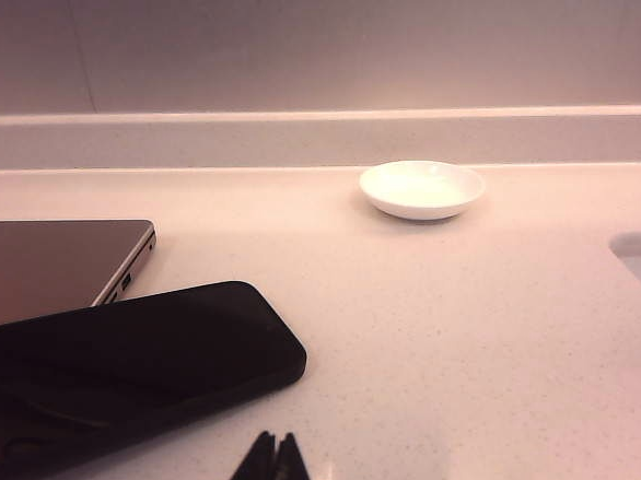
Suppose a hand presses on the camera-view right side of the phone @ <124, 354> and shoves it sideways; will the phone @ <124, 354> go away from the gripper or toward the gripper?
away from the gripper
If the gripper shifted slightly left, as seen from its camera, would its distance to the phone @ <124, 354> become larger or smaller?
smaller
